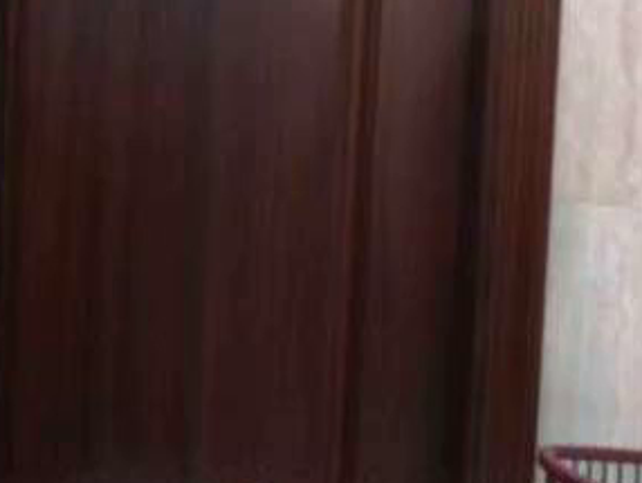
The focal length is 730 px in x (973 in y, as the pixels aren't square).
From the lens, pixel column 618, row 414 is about 78.4 centimetres away.
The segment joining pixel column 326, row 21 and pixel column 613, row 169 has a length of 36.3 centimetres.
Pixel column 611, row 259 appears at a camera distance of 78.6 centimetres.
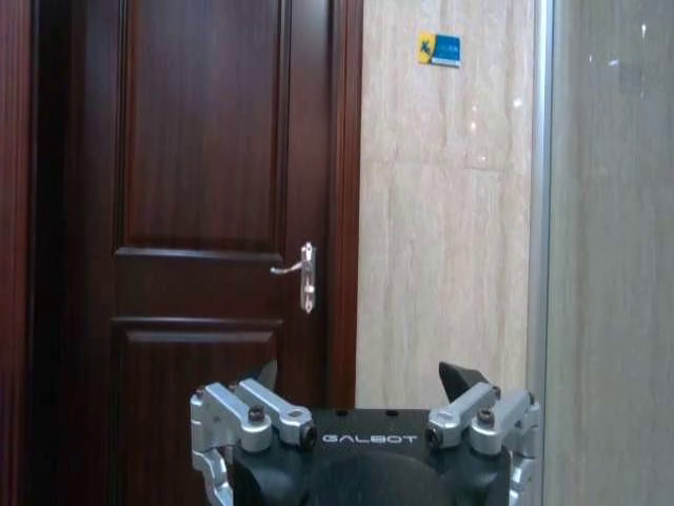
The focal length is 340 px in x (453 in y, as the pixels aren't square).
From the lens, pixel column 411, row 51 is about 94.6 centimetres away.
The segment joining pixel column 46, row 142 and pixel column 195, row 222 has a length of 35.4 centimetres.
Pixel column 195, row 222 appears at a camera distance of 93.8 centimetres.
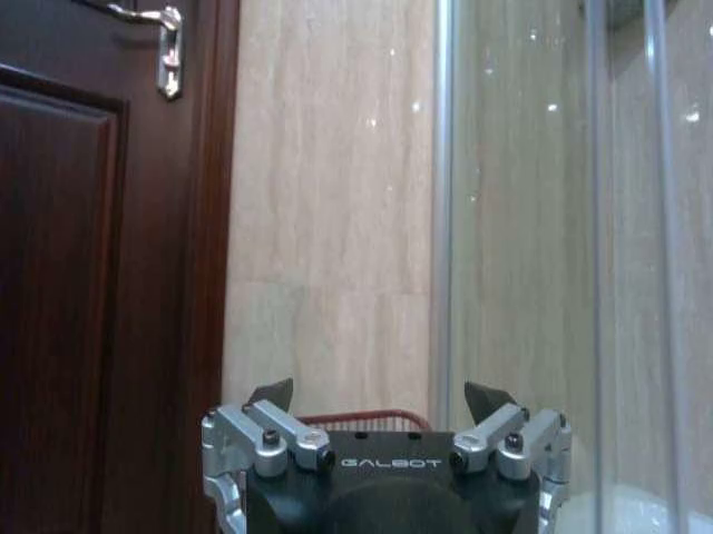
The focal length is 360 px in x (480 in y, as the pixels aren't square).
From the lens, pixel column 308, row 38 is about 81.0 centimetres away.
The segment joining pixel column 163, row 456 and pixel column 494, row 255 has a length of 76.4 centimetres.
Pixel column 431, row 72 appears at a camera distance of 97.2 centimetres.
